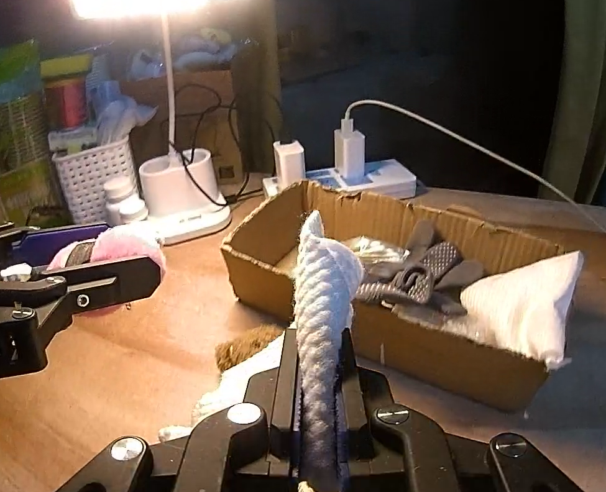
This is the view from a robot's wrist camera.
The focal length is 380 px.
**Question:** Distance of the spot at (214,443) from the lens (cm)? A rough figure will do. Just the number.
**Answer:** 7

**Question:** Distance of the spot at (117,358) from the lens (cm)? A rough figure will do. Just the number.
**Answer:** 29

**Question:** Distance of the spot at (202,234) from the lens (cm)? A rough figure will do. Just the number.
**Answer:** 43

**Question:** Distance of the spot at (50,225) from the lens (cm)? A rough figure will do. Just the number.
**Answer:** 41

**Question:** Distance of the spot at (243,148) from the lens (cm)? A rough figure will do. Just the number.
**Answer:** 54

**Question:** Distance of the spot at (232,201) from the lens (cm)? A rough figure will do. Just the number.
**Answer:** 49

